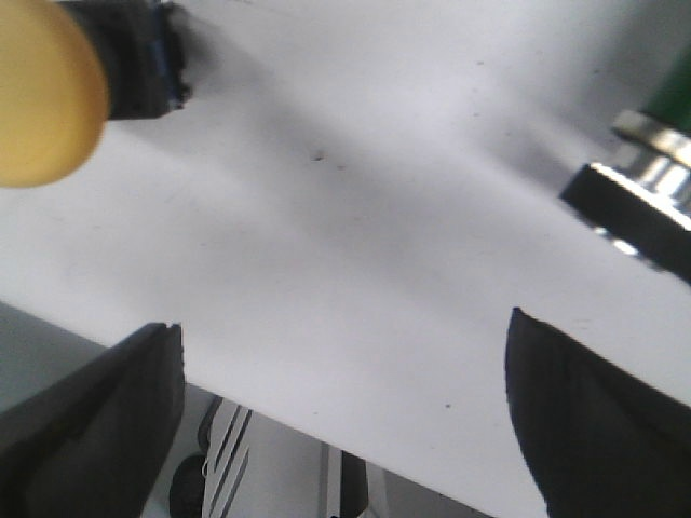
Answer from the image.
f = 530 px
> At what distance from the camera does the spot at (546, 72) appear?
16.7 centimeters
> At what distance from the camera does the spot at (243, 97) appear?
16.6 centimeters
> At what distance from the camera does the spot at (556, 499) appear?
9.1 centimeters
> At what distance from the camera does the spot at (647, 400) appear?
7.8 centimeters
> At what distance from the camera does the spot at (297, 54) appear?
16.2 centimeters
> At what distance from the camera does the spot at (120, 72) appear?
12.1 centimeters
